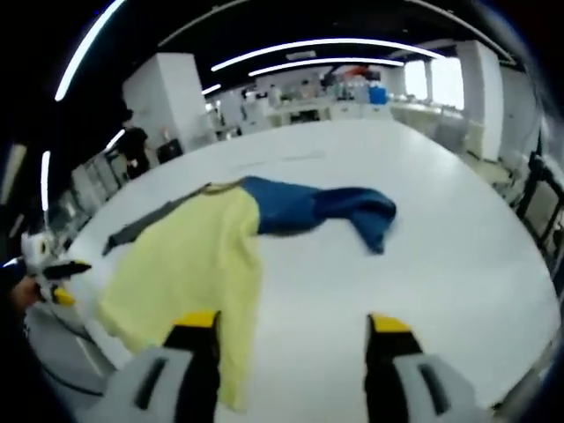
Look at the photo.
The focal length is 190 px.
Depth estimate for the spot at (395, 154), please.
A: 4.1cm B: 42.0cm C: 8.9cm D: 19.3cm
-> B
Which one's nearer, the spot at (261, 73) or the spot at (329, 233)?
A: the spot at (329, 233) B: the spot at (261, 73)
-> A
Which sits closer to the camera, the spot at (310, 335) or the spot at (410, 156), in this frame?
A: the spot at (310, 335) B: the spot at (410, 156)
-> A
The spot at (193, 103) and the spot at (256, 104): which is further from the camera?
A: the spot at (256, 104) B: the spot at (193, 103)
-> B
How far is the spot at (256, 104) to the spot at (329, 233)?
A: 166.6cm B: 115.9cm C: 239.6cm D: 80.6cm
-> C
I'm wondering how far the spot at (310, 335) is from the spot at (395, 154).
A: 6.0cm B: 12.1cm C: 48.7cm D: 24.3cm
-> C
